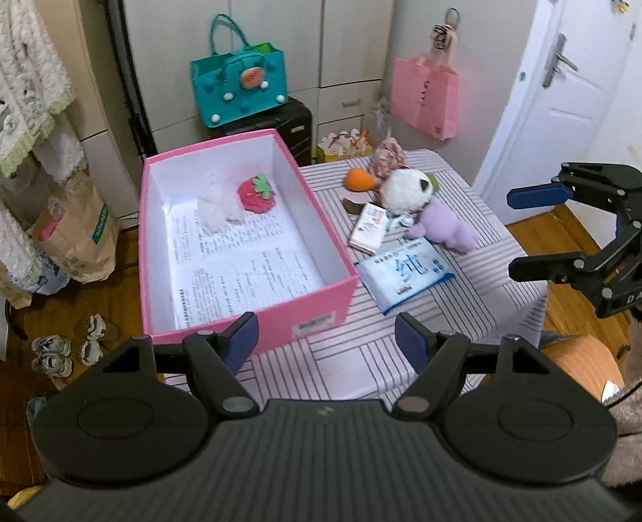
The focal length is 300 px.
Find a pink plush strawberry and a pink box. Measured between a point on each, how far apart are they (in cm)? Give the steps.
Pink plush strawberry: at (255, 191), depth: about 44.0 cm
Pink box: at (175, 176), depth: about 41.5 cm
Offset across the image: about 12.9 cm
Depth offset = 44.0 - 41.5 = 2.5 cm
Total distance = sqrt(offset across the image^2 + depth offset^2) = sqrt(12.9^2 + 2.5^2) = 13.1 cm
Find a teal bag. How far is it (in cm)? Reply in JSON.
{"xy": [239, 84], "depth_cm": 78.9}
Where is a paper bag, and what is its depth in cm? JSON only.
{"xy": [83, 240], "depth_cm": 77.8}
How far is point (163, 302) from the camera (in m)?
0.300
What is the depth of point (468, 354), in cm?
8.5
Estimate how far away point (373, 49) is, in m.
1.097
